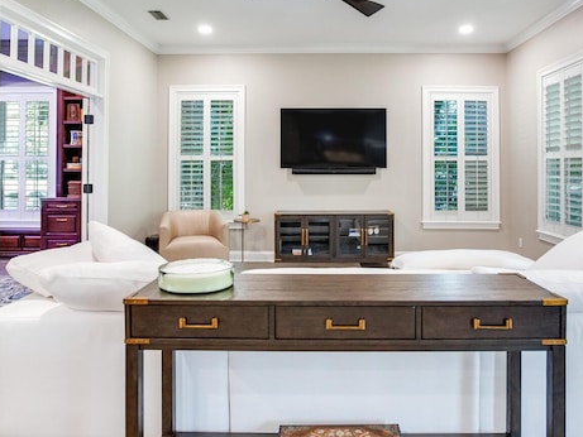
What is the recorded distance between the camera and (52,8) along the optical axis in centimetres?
418

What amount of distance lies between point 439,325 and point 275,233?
464cm

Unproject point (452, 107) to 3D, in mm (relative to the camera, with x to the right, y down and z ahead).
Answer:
(2150, -1480, 6230)

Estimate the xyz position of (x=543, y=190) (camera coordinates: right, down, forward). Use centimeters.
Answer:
(287, -32, 525)

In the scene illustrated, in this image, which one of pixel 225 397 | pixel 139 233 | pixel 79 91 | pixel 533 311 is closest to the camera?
pixel 533 311

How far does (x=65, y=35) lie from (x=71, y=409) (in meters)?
3.49

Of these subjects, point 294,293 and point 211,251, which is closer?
point 294,293

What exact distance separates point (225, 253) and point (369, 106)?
272 cm

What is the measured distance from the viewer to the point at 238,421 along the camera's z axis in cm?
201

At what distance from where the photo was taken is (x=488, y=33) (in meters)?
5.57

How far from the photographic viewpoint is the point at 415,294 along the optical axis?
1.56 metres

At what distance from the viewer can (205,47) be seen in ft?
20.7

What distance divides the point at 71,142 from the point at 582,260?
715 cm

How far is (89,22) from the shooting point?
4.77 meters

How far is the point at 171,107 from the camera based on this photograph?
650 centimetres

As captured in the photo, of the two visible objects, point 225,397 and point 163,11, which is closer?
point 225,397

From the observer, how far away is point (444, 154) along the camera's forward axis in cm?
624

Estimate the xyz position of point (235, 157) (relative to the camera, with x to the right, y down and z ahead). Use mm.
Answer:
(-733, -821, 6430)

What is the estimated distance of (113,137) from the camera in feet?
17.4

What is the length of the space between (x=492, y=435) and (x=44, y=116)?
7.88 meters

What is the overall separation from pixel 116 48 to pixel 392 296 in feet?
16.1

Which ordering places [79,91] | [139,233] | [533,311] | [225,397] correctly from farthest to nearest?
[139,233], [79,91], [225,397], [533,311]

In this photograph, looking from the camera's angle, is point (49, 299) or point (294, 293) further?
point (49, 299)
